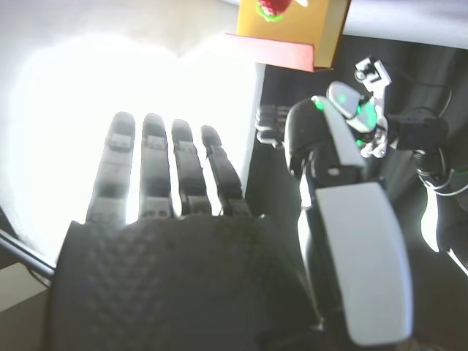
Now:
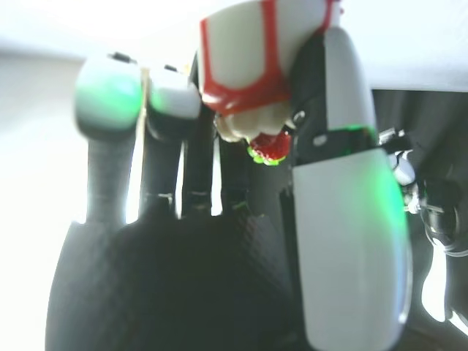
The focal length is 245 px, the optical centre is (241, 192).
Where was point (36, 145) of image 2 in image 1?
[93, 54]
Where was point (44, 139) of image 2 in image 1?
[100, 50]
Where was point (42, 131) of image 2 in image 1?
[99, 42]
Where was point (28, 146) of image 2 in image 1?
[87, 53]
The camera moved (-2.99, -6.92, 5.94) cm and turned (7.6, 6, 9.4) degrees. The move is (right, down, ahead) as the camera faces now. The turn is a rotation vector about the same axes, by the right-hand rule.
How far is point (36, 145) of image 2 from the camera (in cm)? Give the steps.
Same point in image 1: (93, 54)
Lens distortion: too large to triangulate
Estimated depth ≈ 35.5 cm
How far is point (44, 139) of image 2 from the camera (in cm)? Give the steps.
Same point in image 1: (100, 50)
Lens distortion: too large to triangulate
Estimated depth ≈ 36.1 cm
